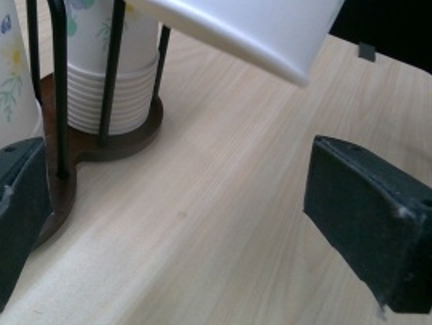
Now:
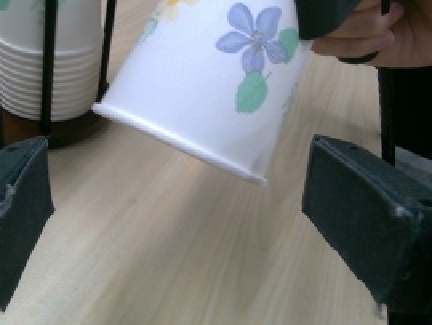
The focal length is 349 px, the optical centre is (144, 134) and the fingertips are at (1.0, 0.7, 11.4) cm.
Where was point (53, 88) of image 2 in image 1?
[113, 107]
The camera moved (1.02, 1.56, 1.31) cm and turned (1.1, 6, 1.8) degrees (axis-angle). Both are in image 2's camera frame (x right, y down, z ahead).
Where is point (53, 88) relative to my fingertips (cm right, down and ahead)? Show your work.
Match in image 1: (113, 107)
Lens distortion: small
With the camera's turn undone = (113, 107) rotated by (-1.1, -6, -1.8) degrees = (75, 115)
Shift in y = 115 - 88 = 27 px
Pixels from centre = 115 - 134 = -19 px
Depth = (focal length * move down - pixels from centre * move ahead) / shift = (349 * 1.56 - (-19) * 1.31) / 27 = (544.44 - (-24.89)) / 27 = 569.33 / 27 = 21.1 cm
Right of the camera = (x - centre x) * depth / focal length = (53 - 144) * 21.1 / 349 = -5.5 cm
Down from the camera = (y - centre y) * depth / focal length = (88 - 134) * 21.1 / 349 = -2.8 cm
From the fingertips = (right, down, depth) - fingertips = (-5.5, -2.8, 21.1) - (1.0, 0.7, 11.4) = (-6.5, -3.5, 9.7) cm
Would the fingertips close on that exact spot? no
